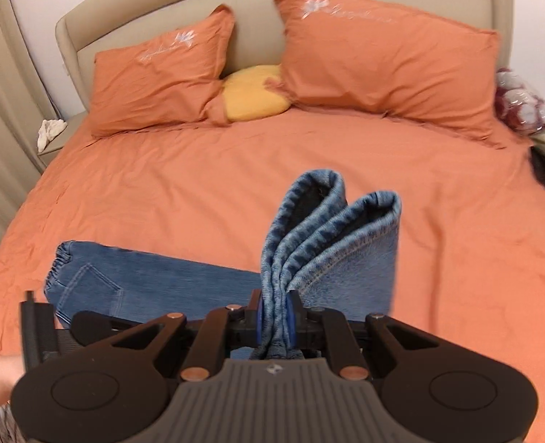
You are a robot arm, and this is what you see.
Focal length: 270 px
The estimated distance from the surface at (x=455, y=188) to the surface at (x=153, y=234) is 645 millimeters.
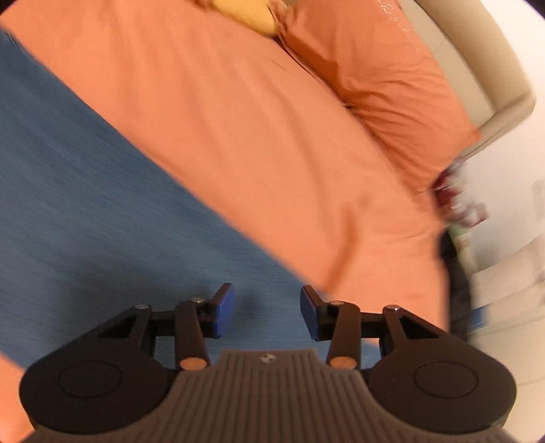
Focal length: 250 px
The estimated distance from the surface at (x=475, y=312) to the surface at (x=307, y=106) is 921 millimeters.
